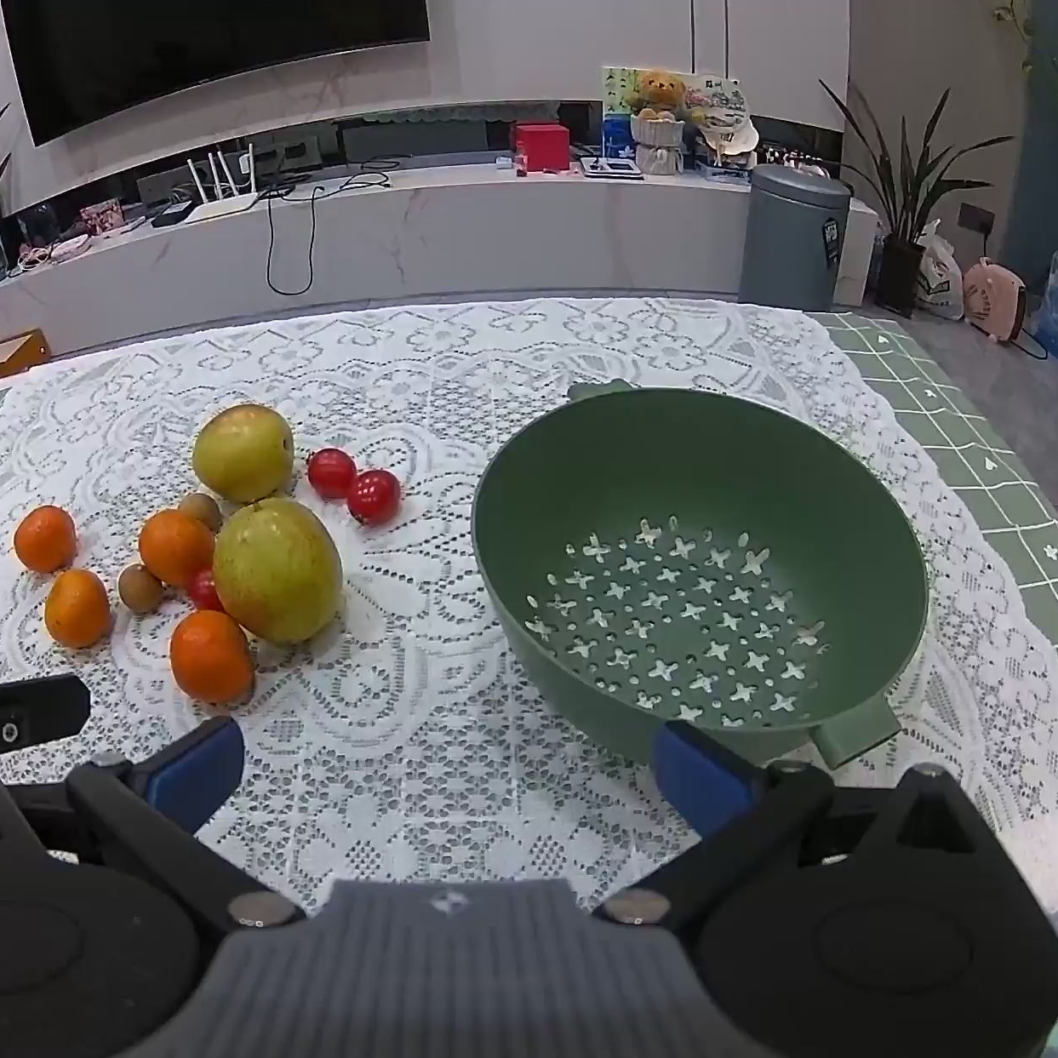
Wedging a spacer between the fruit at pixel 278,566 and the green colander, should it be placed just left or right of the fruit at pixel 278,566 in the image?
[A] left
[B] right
[B]
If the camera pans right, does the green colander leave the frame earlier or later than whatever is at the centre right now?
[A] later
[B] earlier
[A]
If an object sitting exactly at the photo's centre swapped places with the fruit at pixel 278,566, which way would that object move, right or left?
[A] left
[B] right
[A]
